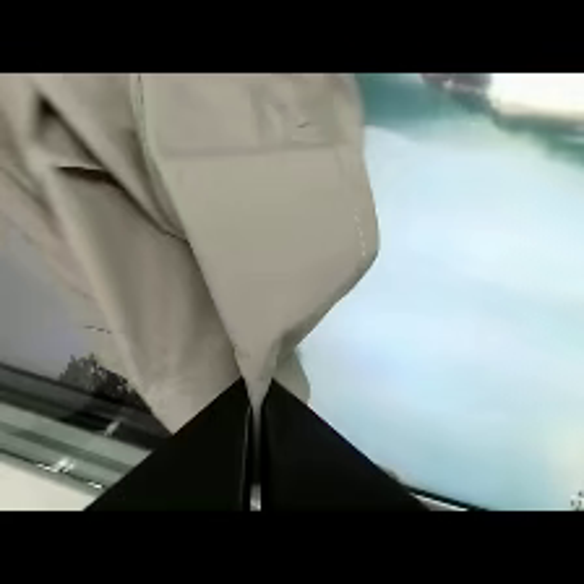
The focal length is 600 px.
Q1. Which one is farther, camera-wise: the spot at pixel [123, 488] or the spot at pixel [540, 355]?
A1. the spot at pixel [540, 355]

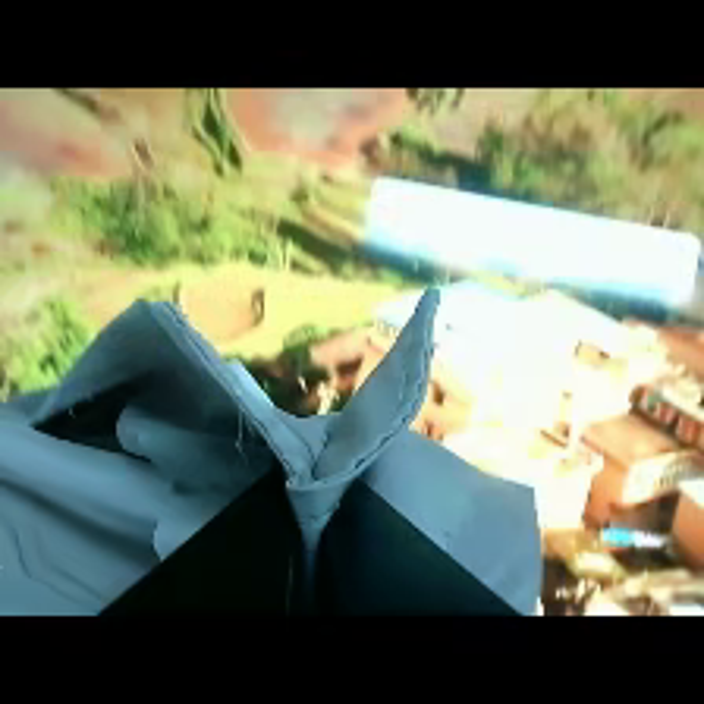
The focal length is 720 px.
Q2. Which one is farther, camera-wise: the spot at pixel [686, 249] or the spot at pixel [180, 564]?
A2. the spot at pixel [686, 249]

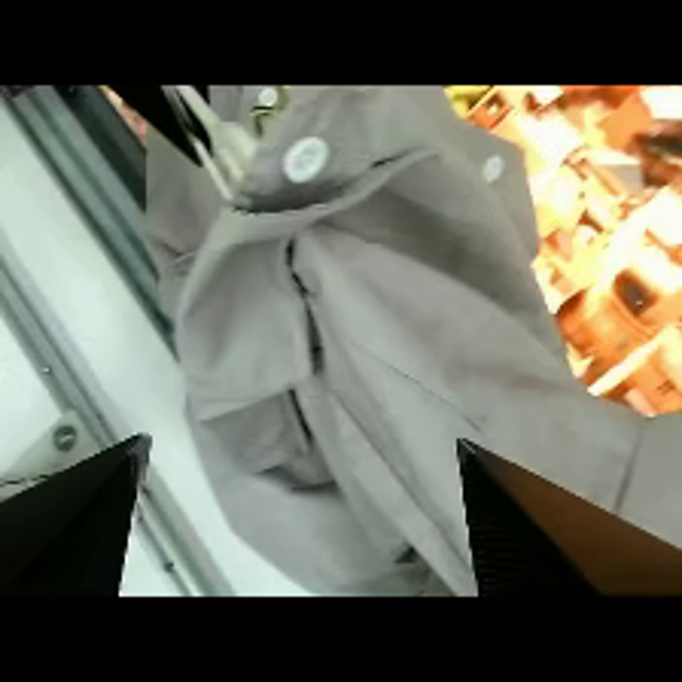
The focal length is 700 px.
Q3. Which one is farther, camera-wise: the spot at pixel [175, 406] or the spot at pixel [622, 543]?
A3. the spot at pixel [175, 406]

